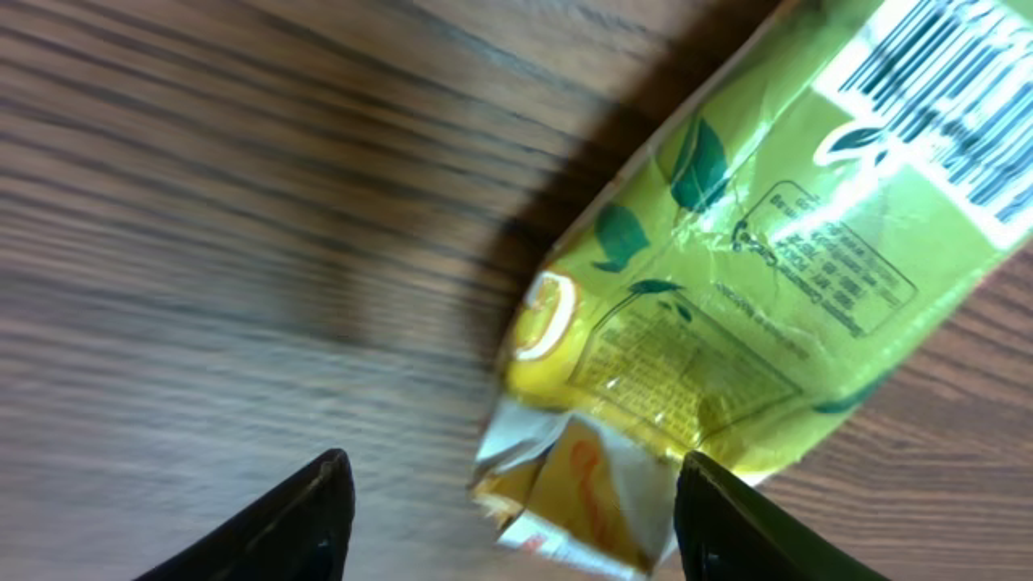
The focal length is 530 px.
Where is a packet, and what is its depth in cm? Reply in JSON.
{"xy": [804, 220], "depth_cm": 9.0}
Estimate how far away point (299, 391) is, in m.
0.115
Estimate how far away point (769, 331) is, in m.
0.096
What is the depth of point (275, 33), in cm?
9.1
